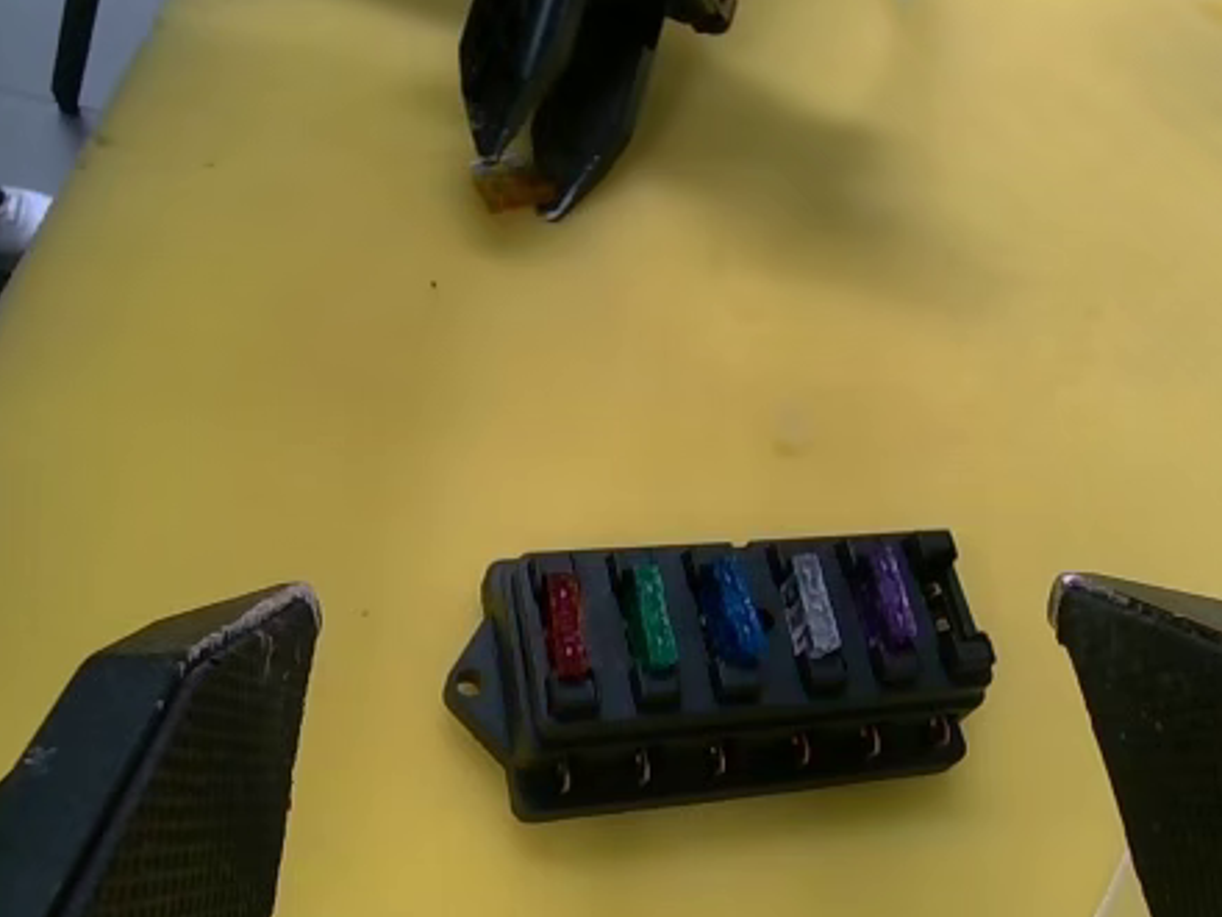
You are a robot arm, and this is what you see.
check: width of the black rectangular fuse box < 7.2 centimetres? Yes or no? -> Yes
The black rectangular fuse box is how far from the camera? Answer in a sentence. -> The camera sees the black rectangular fuse box at a depth of 19.0 centimetres.
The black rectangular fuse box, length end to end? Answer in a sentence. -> The longest visible dimension of the black rectangular fuse box is 10.4 centimetres.
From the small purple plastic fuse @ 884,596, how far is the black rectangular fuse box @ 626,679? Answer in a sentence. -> Between the small purple plastic fuse @ 884,596 and the black rectangular fuse box @ 626,679, the distance is 5.3 centimetres.
